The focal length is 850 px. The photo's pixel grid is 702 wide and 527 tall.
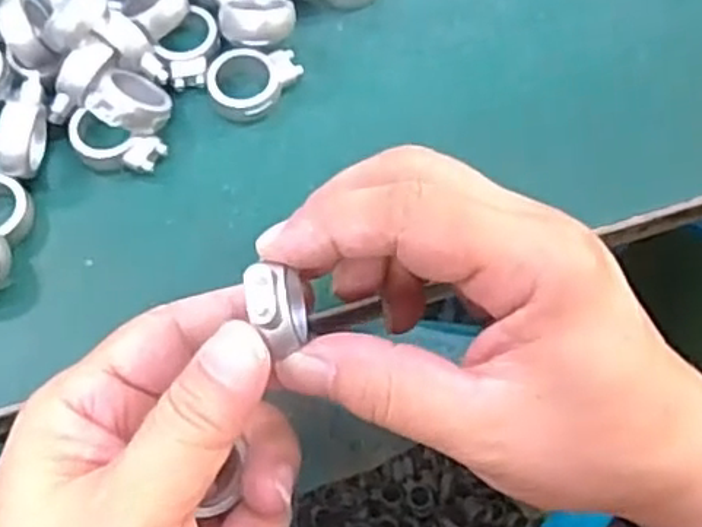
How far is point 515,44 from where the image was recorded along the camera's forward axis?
31.7cm

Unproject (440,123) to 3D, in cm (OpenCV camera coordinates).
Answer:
(3.2, -5.1, 30.4)

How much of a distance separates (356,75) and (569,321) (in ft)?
0.481

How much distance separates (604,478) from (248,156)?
0.159 metres

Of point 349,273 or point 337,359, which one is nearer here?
point 337,359

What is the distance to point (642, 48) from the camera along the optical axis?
316 mm

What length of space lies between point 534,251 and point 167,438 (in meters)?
0.097

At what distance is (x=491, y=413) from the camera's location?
206mm

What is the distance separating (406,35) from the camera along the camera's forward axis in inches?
12.53

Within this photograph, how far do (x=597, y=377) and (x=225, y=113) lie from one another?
0.539 ft

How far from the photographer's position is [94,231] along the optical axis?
0.290 m

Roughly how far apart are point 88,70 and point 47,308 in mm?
82

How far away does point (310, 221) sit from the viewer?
21.0 cm

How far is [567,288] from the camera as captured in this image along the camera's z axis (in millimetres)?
200

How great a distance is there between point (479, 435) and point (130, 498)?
0.082m

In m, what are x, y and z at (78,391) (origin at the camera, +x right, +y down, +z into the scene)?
(-0.070, 0.032, 0.219)

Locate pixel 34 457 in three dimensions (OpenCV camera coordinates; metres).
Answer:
(-0.076, 0.046, 0.208)

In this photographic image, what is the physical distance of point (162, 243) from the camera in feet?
0.946

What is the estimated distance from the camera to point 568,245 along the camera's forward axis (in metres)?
0.202
